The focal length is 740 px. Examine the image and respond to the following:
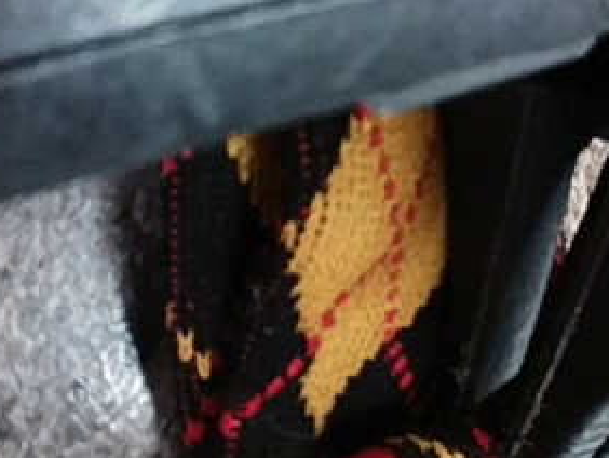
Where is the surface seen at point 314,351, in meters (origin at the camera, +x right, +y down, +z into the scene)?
(0.001, 0.016, 0.094)

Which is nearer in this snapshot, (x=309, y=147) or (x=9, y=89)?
(x=9, y=89)

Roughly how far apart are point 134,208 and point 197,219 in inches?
0.47

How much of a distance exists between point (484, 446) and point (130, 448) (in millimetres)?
50

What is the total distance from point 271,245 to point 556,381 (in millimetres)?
41

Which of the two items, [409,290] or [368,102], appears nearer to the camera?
[368,102]

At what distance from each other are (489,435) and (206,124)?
8.7 cm

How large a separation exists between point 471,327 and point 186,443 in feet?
0.141

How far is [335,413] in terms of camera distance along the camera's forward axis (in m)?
0.101

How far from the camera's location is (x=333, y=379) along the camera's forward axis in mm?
98

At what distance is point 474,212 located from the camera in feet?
0.324

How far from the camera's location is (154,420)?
0.096 metres

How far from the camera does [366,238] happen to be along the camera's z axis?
94 mm

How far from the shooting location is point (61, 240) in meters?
0.088

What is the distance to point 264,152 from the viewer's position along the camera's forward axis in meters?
0.088

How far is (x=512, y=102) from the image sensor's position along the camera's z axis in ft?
0.297

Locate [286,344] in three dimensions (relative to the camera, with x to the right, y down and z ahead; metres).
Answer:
(-0.002, 0.014, 0.091)

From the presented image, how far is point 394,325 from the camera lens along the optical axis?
0.102 meters

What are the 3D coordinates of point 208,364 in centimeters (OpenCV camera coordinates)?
(-1.2, 1.7, 9.2)

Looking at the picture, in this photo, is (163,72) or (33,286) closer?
(163,72)
